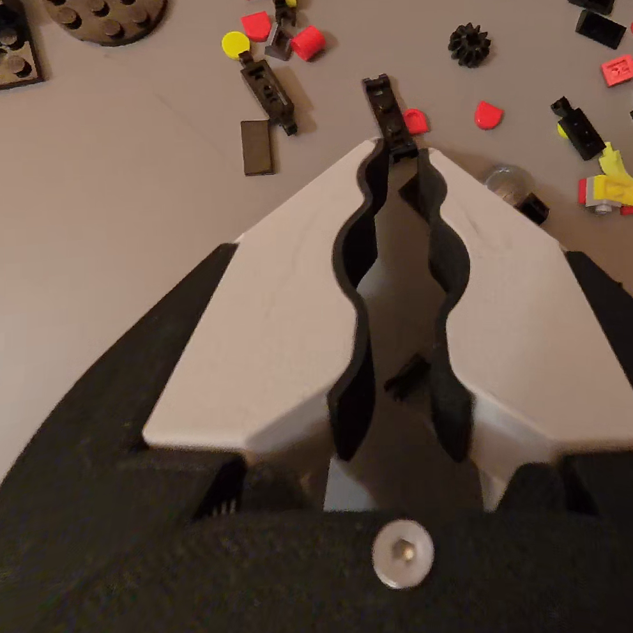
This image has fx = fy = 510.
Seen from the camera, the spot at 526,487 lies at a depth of 2.4 inches.
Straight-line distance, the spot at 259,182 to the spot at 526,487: 4.5 inches.
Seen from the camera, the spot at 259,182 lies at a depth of 5.9 inches.
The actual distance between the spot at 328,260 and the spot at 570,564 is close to 2.3 inches.
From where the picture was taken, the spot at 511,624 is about 2.0 inches away.
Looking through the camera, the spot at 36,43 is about 5.8 inches away.
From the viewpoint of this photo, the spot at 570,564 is 2.1 inches away.
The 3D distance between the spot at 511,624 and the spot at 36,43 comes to 6.7 inches.
